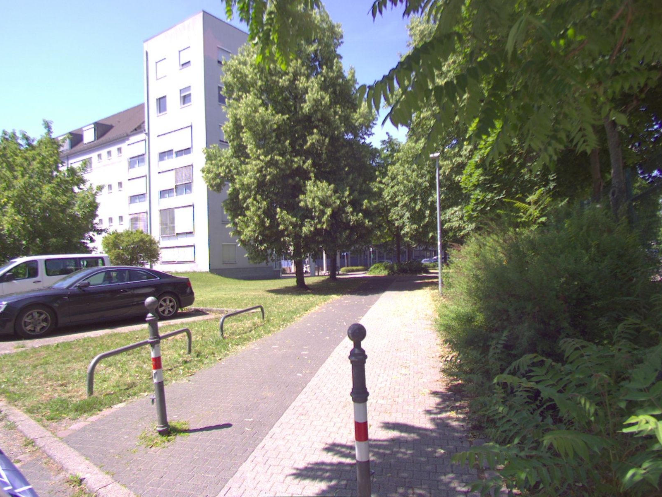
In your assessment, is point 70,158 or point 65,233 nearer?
point 65,233

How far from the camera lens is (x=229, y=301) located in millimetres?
14166

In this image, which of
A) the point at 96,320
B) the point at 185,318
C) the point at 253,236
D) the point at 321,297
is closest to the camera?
the point at 96,320

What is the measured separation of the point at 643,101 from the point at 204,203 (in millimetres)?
31221

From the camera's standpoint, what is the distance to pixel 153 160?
34.5 m

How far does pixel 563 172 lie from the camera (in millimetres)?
12760

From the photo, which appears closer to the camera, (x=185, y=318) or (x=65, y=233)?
(x=185, y=318)

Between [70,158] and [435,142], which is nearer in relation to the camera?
[435,142]

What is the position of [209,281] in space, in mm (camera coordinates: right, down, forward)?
(-7955, 2062, 26699)

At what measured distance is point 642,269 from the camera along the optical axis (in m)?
3.29

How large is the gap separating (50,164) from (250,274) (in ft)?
54.0

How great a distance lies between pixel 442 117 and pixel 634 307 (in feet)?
7.97

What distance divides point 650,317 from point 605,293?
1.23 feet

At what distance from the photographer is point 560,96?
1.85 meters

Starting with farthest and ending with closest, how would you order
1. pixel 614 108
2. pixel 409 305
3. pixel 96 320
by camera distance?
1. pixel 409 305
2. pixel 96 320
3. pixel 614 108

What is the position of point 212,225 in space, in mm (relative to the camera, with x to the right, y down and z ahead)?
(-9073, -1729, 31339)

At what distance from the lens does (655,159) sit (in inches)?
458

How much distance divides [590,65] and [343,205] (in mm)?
15065

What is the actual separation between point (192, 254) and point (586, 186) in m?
26.9

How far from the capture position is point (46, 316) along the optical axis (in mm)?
8055

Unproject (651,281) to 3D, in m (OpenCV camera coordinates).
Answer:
(2.53, 0.25, 3.35)

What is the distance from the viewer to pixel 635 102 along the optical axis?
6.39 feet

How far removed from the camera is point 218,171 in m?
17.2
